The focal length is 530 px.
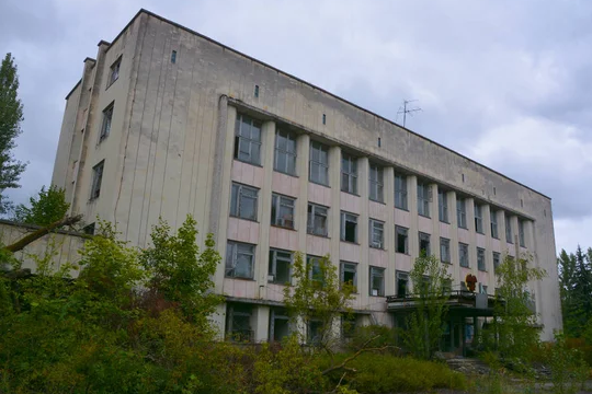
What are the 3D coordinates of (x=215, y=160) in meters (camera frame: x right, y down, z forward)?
(-3.43, -1.57, 22.68)

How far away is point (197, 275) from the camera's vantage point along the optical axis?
15914 millimetres

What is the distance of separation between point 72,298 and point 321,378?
6.02m

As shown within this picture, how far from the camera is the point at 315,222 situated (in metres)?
25.8

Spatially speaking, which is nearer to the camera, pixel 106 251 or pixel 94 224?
pixel 106 251

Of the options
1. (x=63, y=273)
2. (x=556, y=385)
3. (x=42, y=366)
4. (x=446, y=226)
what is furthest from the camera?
(x=446, y=226)

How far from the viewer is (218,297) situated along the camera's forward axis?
1512 centimetres

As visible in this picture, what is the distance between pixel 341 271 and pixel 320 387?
1275 centimetres

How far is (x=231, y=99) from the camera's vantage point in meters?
23.5

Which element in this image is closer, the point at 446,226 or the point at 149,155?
the point at 149,155

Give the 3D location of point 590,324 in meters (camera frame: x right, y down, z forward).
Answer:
(15.83, 6.87, 28.12)

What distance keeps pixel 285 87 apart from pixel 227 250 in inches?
340

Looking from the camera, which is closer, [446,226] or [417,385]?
[417,385]

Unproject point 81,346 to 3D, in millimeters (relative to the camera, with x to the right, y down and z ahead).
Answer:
(-3448, 2409, 8628)

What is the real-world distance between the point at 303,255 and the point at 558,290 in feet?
83.9

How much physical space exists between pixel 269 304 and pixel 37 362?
14.2 meters

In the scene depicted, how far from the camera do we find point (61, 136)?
29010 mm

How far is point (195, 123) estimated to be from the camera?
22.5 metres

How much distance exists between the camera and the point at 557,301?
39.4m

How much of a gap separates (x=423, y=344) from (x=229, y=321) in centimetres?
802

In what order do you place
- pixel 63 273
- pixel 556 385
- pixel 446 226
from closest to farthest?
pixel 556 385
pixel 63 273
pixel 446 226

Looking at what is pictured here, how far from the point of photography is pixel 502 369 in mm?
20968

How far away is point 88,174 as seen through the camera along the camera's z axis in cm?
2331
